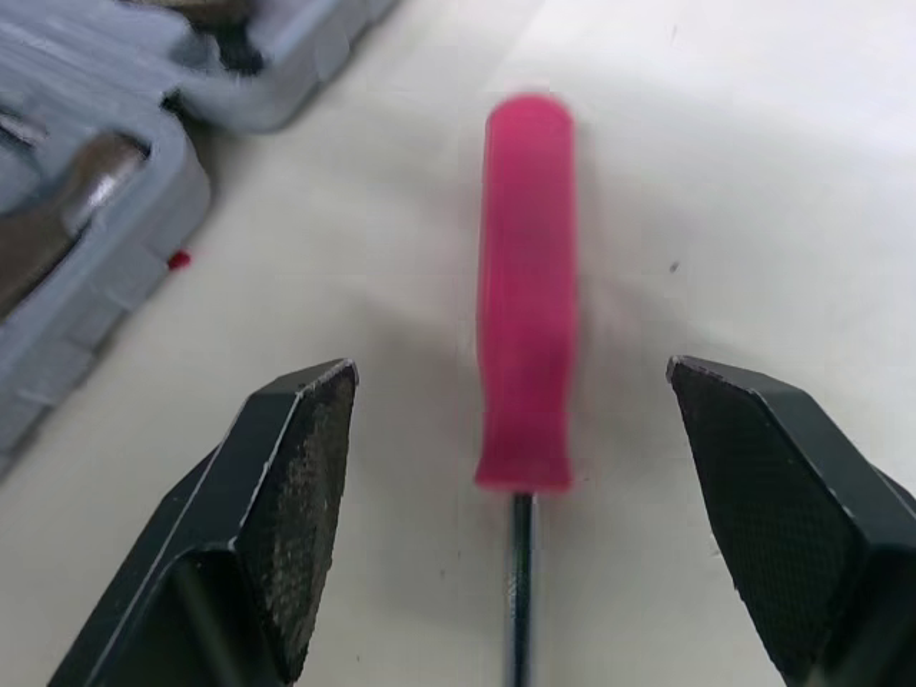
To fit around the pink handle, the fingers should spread 0.7 inches.
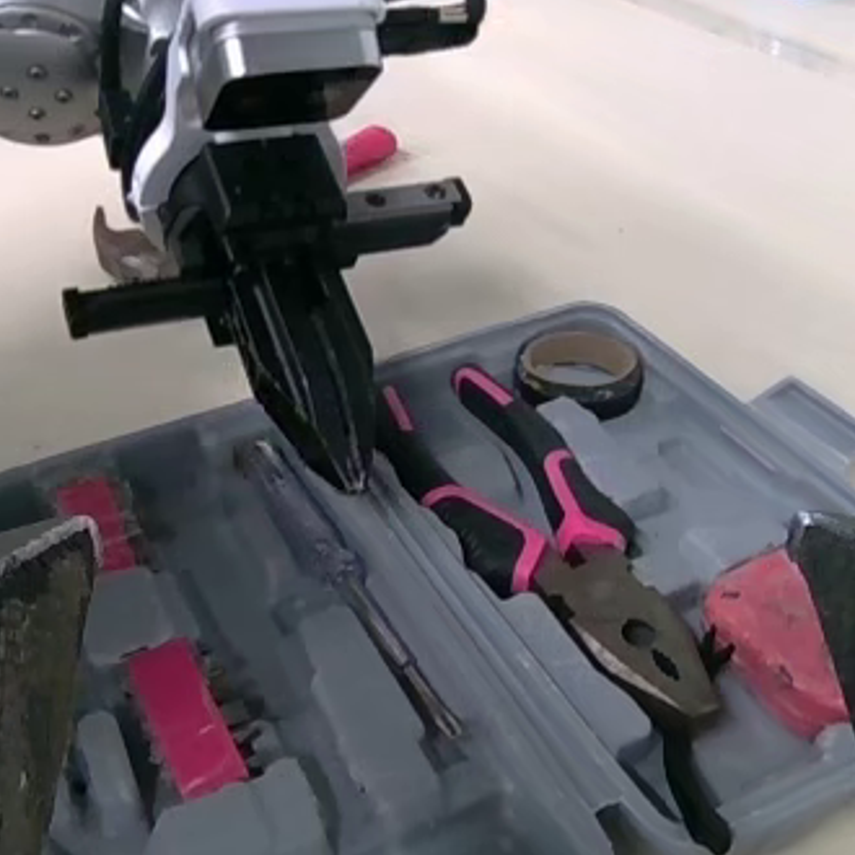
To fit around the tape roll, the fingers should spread 1.6 inches.
